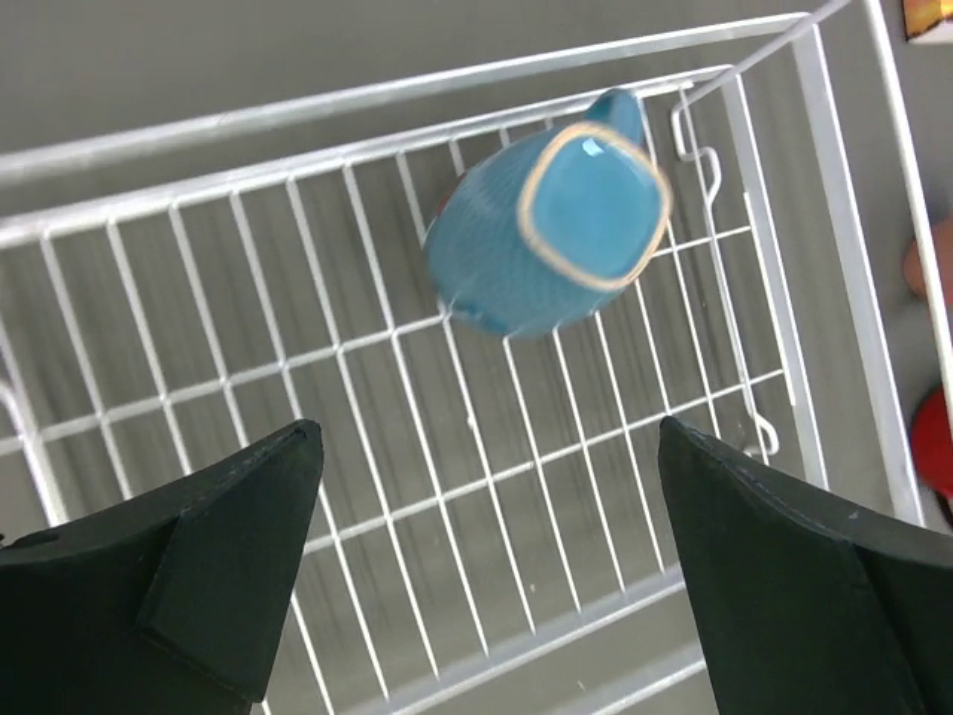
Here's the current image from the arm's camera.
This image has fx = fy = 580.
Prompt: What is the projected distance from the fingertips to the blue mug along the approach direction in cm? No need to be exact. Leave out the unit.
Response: 7

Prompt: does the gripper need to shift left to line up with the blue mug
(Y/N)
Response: N

